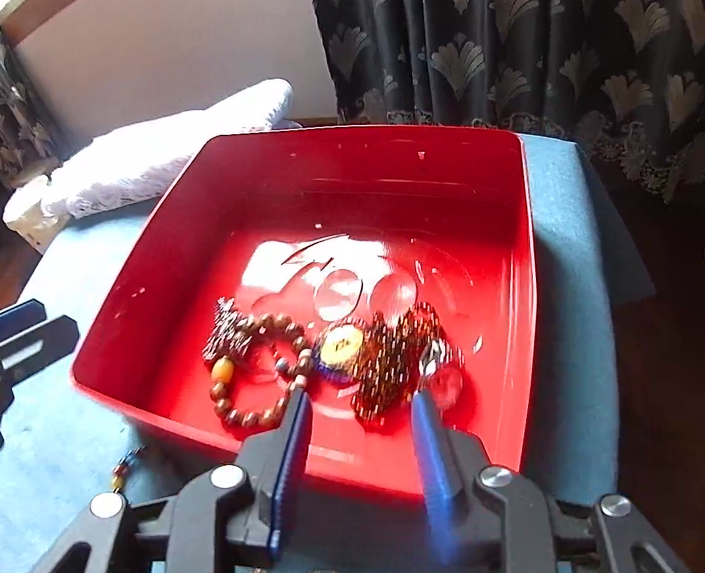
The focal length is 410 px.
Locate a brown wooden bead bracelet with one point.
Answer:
(282, 327)

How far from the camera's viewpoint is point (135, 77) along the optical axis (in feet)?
3.456

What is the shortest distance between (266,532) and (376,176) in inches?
11.00

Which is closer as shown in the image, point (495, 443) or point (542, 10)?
point (495, 443)

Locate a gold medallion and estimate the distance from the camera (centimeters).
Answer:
(341, 343), 24.4 centimeters

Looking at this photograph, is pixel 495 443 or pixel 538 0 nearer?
pixel 495 443

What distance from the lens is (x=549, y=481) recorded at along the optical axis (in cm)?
17.8

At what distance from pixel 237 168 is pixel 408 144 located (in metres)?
0.148

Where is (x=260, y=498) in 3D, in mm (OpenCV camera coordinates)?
(-18, 41, 70)

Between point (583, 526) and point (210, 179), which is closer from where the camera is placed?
point (583, 526)

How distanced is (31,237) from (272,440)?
1.557 m

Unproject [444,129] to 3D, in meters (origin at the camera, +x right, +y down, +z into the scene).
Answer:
(0.062, -0.106, 0.253)

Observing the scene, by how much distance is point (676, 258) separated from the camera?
0.788 metres

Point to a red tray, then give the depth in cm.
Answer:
(361, 162), 30.0 cm

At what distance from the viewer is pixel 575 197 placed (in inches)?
11.02

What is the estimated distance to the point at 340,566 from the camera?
17.5 centimetres

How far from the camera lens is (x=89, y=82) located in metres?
1.080

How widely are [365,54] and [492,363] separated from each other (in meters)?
0.849

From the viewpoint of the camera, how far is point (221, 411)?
0.763 ft

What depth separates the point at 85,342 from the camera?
0.683 ft
